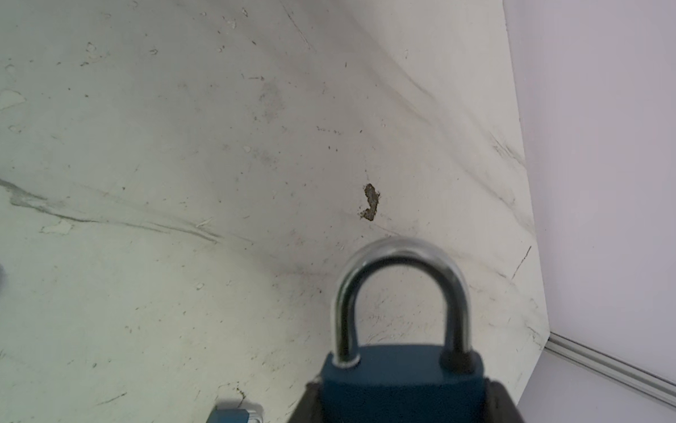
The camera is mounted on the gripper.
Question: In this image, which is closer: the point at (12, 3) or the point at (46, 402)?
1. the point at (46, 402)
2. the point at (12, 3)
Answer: 2

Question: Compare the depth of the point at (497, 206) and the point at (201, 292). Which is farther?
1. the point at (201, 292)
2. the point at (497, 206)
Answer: 2

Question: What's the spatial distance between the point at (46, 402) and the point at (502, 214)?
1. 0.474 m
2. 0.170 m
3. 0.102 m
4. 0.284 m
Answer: 1

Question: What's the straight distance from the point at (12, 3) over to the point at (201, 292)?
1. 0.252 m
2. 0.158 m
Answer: 2

